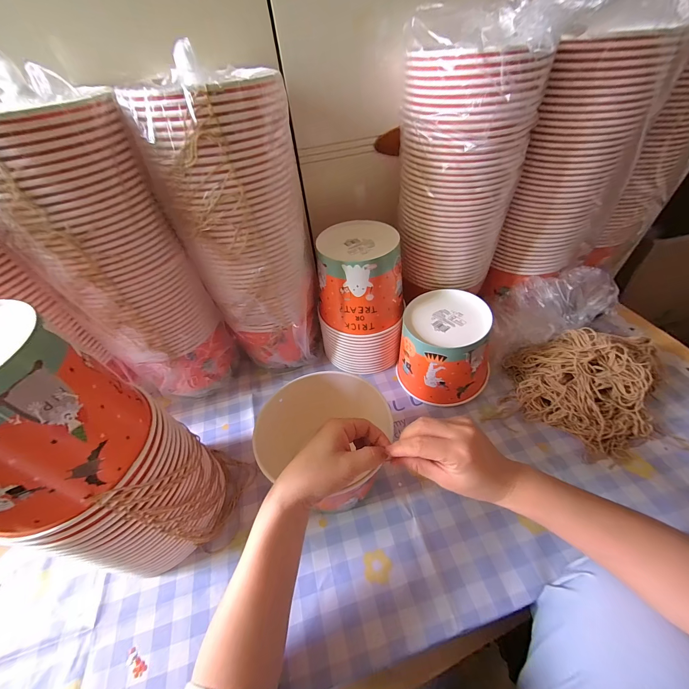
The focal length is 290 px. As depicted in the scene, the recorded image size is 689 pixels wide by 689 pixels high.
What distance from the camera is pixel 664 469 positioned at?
0.419m

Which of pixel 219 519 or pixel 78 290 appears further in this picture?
pixel 219 519

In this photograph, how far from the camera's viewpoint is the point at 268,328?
47.9cm

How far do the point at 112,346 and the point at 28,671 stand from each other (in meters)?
0.374

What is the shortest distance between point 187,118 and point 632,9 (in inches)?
18.55

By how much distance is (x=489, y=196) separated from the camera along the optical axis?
40.2 centimetres

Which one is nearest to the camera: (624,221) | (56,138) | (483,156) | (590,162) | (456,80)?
(56,138)

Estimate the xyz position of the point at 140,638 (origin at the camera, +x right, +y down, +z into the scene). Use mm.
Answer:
(-235, 339, 340)

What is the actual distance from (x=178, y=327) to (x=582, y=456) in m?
0.632

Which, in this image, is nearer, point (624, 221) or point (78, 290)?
point (78, 290)

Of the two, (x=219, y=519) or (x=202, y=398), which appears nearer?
(x=219, y=519)

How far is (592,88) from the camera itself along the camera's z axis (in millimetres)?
352

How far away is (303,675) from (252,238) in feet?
1.605

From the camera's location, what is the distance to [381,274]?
0.447 m

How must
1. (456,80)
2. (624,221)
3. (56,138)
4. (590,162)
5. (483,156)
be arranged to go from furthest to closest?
(624,221), (590,162), (483,156), (456,80), (56,138)

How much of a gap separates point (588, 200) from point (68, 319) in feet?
2.522

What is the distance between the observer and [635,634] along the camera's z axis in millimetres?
240

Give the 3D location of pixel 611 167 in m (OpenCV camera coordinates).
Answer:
(0.373, -0.247, 0.412)

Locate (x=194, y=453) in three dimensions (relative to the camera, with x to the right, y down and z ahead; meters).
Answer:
(-0.190, 0.139, 0.374)

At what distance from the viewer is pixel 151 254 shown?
0.378 m

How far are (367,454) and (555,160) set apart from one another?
47.3 centimetres

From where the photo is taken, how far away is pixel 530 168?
0.429m

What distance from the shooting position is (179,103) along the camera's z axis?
0.885 feet
